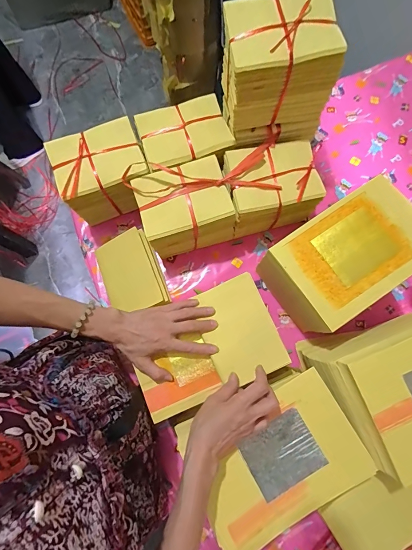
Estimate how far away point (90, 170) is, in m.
0.557
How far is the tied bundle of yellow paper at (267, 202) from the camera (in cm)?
61.2
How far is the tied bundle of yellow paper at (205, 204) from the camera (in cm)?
60.2
